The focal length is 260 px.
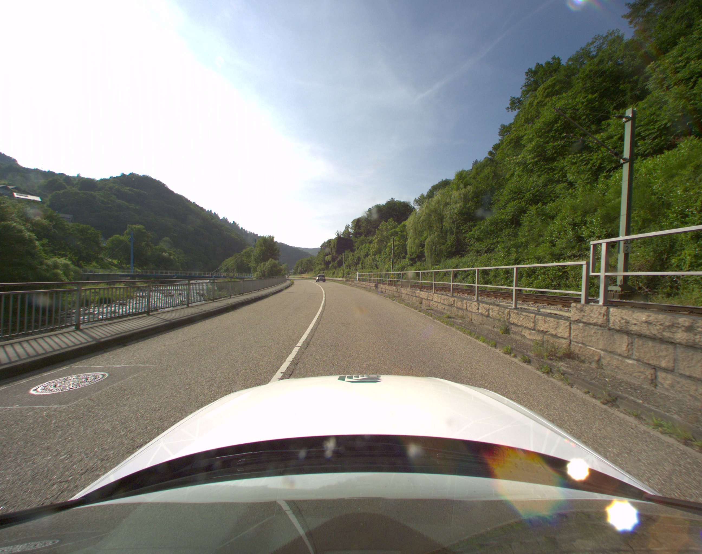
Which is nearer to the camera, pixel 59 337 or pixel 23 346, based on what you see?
pixel 23 346

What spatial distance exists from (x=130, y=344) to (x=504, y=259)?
1996 centimetres

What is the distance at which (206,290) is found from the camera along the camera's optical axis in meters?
13.2

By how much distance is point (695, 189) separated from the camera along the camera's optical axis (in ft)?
36.0

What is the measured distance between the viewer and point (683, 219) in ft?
36.9

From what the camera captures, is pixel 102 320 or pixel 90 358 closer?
pixel 90 358

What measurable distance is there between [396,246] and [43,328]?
4832cm

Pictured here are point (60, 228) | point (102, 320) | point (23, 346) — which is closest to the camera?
point (23, 346)

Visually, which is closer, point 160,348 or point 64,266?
point 160,348

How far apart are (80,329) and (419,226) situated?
3477cm

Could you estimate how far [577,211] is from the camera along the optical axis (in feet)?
58.3

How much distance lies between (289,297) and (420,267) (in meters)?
19.8

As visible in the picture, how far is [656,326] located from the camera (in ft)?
10.6

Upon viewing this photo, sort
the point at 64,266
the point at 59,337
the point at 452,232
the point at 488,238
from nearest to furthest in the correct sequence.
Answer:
the point at 59,337, the point at 488,238, the point at 452,232, the point at 64,266

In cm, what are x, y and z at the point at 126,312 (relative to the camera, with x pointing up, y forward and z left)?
(-116, 825, 721)

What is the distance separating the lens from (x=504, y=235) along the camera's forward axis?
938 inches

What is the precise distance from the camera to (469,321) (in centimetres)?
799

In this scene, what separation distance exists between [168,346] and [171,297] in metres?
5.28

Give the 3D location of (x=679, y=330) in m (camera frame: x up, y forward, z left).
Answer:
(-0.62, 3.00, -3.70)

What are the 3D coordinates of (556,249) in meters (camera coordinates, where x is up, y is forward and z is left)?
(1.75, 17.67, -13.53)

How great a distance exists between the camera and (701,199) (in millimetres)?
10698

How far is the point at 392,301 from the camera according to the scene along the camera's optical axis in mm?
15385

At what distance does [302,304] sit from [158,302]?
254 inches
